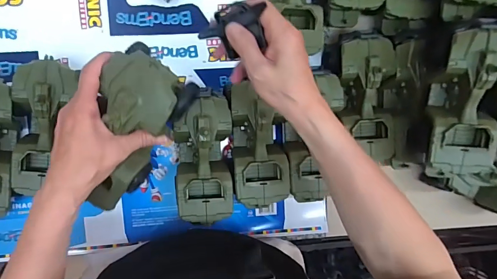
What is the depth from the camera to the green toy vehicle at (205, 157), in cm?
50.3
